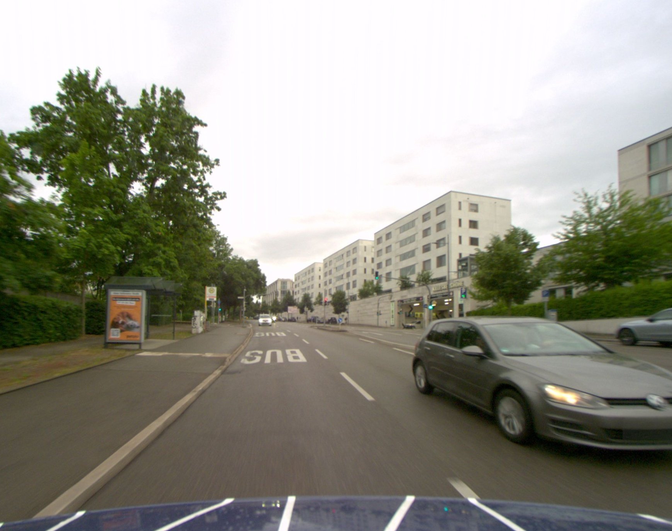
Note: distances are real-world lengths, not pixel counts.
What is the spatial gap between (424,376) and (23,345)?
13223mm

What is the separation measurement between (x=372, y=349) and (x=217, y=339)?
8735 mm

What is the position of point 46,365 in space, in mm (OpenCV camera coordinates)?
(-8011, 2691, 8485)

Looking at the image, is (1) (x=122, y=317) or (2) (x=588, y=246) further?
(2) (x=588, y=246)

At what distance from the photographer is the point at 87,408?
5.26 meters

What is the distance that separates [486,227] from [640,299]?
42743 mm

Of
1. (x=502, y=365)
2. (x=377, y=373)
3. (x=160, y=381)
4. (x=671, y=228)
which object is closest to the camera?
(x=502, y=365)

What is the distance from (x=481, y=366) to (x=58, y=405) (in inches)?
278

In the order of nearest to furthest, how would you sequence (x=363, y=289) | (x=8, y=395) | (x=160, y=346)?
(x=8, y=395), (x=160, y=346), (x=363, y=289)

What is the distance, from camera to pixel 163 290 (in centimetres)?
1426

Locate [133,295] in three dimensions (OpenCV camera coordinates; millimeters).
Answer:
(-7769, 1103, 12530)

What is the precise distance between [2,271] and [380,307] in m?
66.4

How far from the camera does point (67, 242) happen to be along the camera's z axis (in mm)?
14387

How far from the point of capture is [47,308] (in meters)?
12.0

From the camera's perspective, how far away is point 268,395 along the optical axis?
6.98 meters

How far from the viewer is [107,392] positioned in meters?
6.36

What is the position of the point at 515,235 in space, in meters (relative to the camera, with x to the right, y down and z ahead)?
(12.42, -1.87, 27.38)

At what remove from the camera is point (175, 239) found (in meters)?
27.6

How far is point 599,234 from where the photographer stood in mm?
28155

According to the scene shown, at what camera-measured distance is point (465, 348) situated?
7263mm

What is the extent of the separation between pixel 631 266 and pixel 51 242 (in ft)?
109

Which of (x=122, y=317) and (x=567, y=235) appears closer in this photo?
(x=122, y=317)
